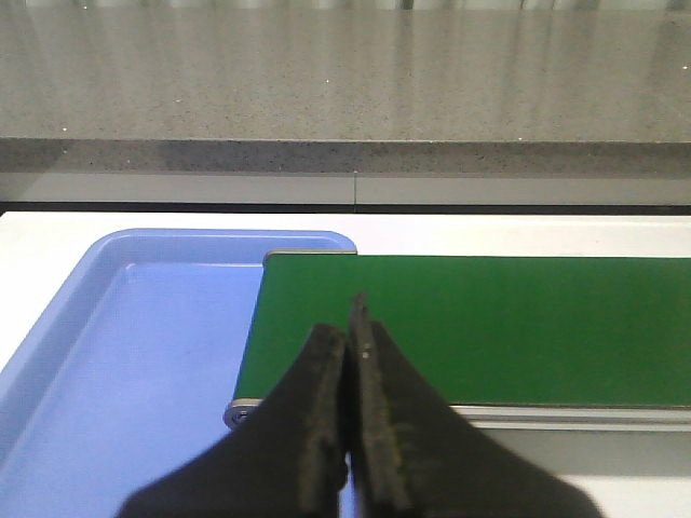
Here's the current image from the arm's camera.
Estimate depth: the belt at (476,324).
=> 378 millimetres
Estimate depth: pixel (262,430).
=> 74 millimetres
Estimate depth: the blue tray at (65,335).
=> 442 millimetres
